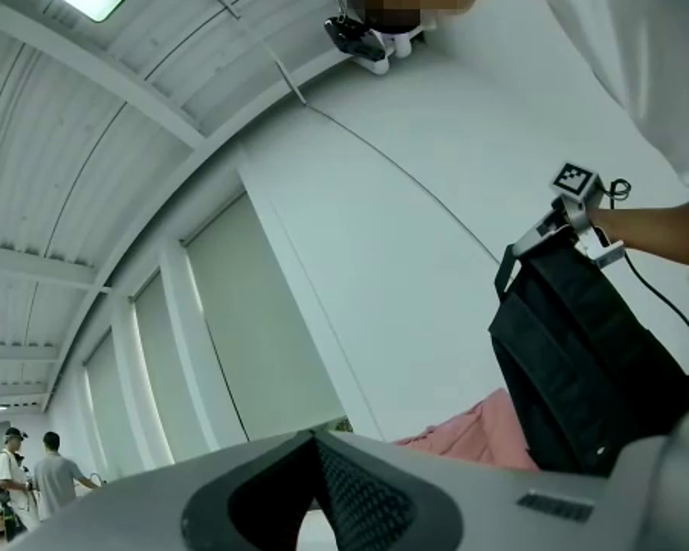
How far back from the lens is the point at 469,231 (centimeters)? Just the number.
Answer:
100.3
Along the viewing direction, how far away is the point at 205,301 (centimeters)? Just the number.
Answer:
165.4
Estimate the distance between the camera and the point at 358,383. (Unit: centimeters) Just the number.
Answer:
90.3
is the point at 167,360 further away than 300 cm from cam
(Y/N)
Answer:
N
